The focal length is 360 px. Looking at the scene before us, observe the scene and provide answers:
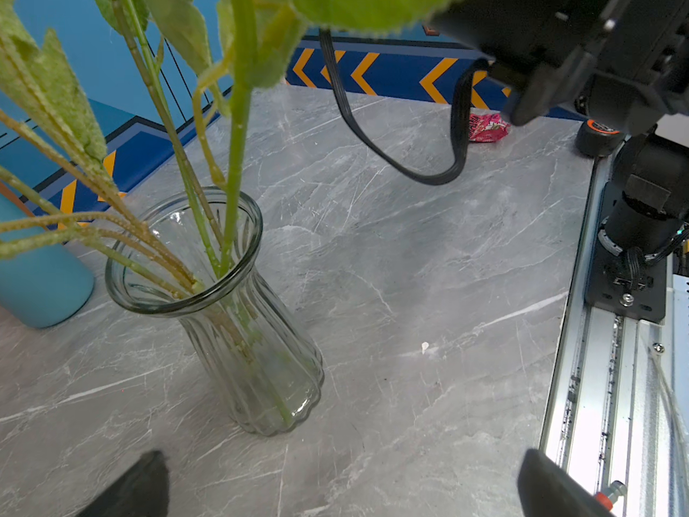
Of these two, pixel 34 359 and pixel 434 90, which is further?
pixel 434 90

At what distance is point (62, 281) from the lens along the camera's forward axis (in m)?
0.469

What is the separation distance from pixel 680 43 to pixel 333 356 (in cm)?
34.6

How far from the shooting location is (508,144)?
0.588 metres

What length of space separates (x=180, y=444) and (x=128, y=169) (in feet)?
1.725

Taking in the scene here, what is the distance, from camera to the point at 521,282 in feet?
1.393

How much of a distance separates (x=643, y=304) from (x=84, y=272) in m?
0.690

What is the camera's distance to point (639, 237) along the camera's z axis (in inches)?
15.45

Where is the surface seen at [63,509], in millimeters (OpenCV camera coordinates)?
(-268, 224, 340)

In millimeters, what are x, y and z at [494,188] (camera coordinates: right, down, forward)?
(218, -94, 529)

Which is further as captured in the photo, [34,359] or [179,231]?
[34,359]

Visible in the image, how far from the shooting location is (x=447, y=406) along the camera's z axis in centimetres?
35.0

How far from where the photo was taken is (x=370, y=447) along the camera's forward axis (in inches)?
13.24

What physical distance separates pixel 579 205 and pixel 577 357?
216mm

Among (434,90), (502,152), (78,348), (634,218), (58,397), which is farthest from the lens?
(434,90)

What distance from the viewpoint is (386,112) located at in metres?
0.703

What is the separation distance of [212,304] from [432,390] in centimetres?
24.3

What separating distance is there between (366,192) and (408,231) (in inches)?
4.10

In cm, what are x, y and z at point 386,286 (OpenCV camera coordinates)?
(5.2, 3.2, 44.8)

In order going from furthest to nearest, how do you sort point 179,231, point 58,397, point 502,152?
point 502,152 > point 58,397 > point 179,231

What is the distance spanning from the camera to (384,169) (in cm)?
59.4

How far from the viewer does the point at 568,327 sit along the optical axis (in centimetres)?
38.4

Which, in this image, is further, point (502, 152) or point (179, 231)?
point (502, 152)
